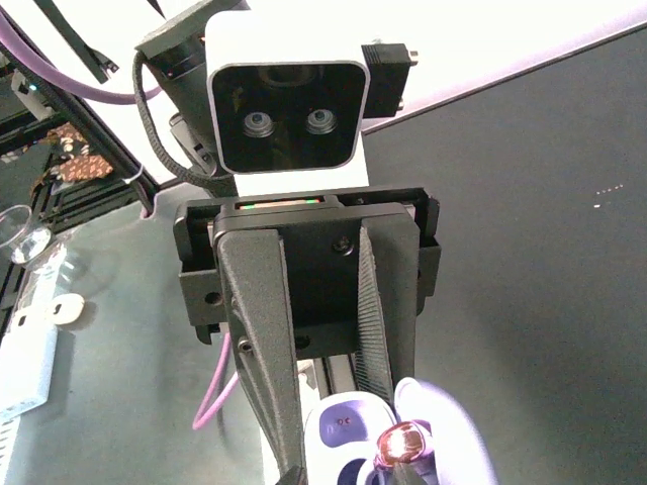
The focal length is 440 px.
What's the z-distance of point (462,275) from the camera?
approx. 49.8 cm
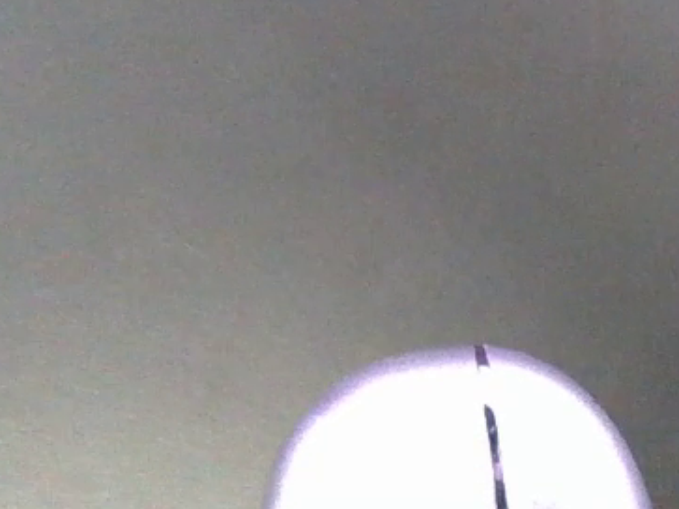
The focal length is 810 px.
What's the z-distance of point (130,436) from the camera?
approx. 27.6 cm
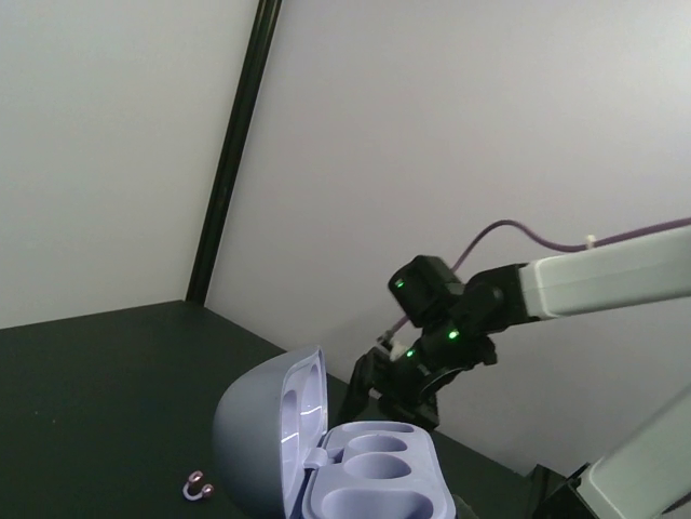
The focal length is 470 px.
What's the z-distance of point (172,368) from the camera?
approx. 69.6 cm
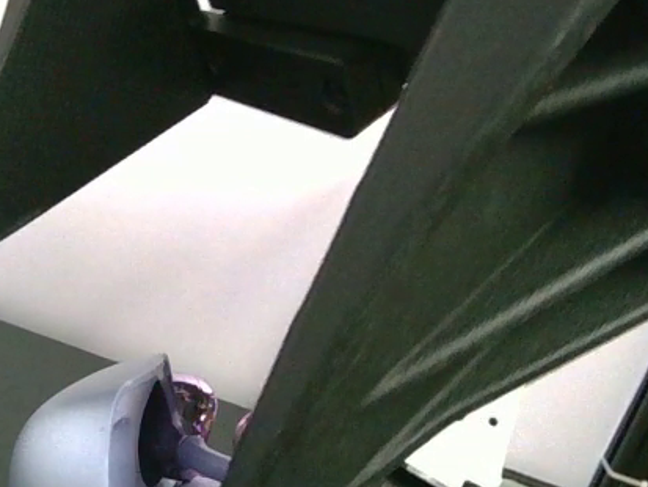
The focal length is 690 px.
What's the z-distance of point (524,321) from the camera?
approx. 9.7 cm
